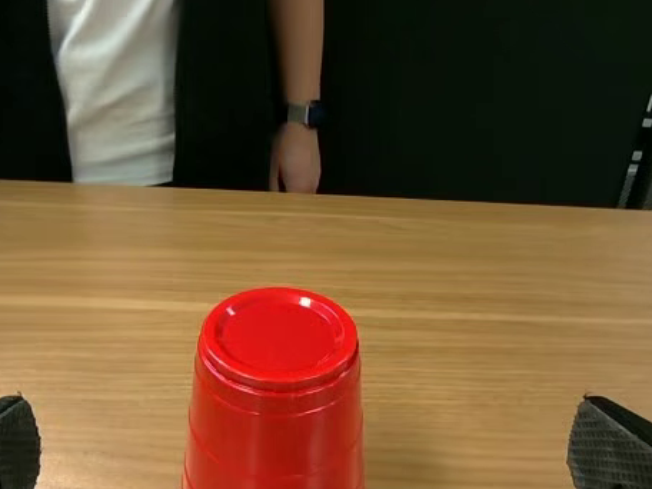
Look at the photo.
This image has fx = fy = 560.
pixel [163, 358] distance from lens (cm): 37.1
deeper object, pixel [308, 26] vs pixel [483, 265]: pixel [308, 26]
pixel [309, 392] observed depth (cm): 18.4
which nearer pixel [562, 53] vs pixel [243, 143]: pixel [243, 143]
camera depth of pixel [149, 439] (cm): 31.0
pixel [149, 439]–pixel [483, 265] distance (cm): 33.3
